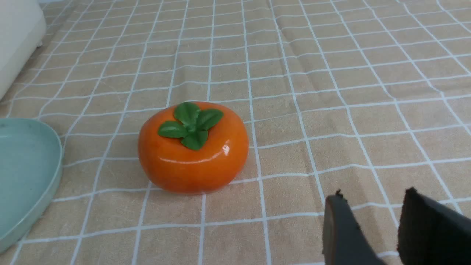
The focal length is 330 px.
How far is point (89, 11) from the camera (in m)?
0.629
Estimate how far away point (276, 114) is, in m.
0.347
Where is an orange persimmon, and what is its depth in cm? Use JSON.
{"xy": [191, 154], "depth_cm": 24.2}
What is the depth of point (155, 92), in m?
0.403
